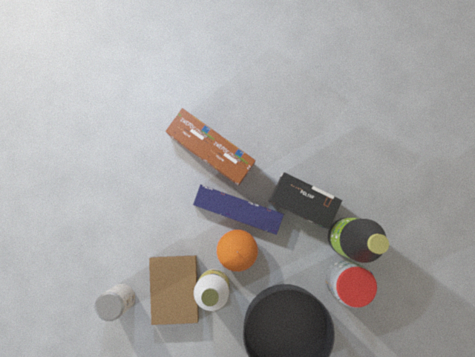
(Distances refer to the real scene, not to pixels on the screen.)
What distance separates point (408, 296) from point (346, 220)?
0.234 meters

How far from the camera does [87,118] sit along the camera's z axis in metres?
1.308

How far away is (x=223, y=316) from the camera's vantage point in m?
1.287

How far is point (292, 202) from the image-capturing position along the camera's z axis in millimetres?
1222

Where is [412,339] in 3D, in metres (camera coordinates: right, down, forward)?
(0.348, 0.320, 1.285)

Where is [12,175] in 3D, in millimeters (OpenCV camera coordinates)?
(-453, -7, 1302)

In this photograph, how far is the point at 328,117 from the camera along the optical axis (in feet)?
4.290

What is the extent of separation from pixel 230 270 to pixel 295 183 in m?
0.210

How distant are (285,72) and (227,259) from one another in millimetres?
397

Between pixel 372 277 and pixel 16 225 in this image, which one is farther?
pixel 16 225

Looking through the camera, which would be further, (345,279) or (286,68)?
(286,68)

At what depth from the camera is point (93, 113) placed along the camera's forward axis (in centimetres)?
130.8

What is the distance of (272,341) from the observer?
1.280 m

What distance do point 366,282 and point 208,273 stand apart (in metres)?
0.290

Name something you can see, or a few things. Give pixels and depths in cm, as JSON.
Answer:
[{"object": "can", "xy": [114, 302], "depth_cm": 115.6}]

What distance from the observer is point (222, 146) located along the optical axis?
1210mm

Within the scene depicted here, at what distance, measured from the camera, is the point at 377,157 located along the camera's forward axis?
4.276 ft
